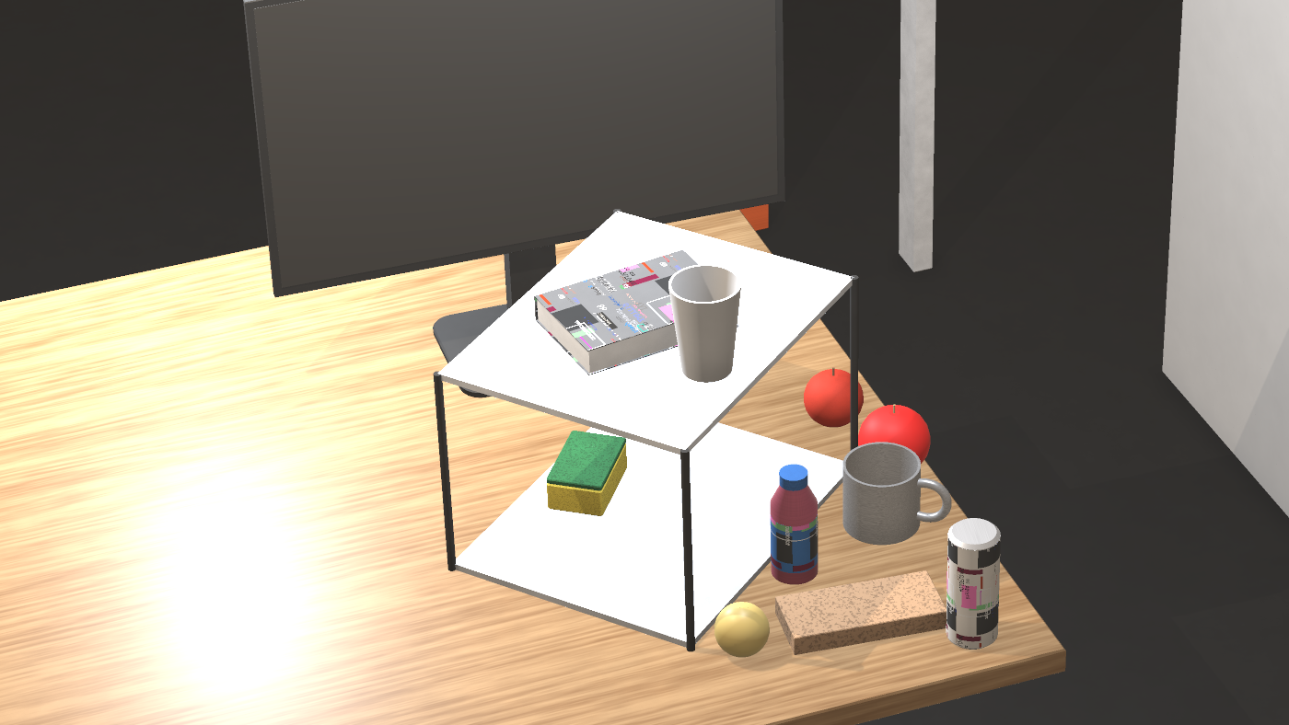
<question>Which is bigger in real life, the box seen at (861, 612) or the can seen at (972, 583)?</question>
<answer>the box</answer>
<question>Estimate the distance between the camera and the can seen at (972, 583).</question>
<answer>3.75 metres</answer>
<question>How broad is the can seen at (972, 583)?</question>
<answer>0.05 metres</answer>
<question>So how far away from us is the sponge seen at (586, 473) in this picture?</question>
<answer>4.00 metres</answer>
